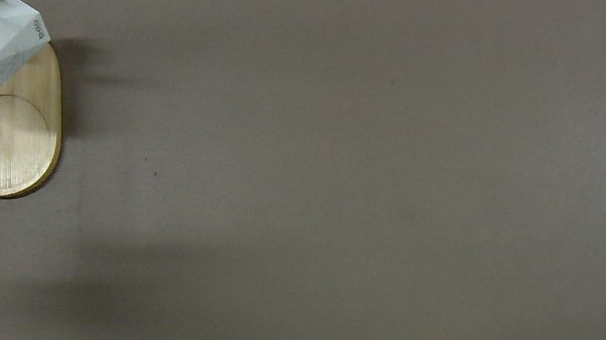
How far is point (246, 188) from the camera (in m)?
0.85
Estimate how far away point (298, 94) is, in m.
0.87
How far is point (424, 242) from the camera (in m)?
0.85
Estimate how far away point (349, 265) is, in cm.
85.3
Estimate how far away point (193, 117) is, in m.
0.87
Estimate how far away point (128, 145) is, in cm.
86.1
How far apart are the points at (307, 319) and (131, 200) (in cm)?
26.5
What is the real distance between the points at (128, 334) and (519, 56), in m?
0.60
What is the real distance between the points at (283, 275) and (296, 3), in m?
0.35
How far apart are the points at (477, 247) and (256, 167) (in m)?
0.29
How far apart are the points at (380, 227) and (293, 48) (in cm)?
25.7
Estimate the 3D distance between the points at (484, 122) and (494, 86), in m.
0.05
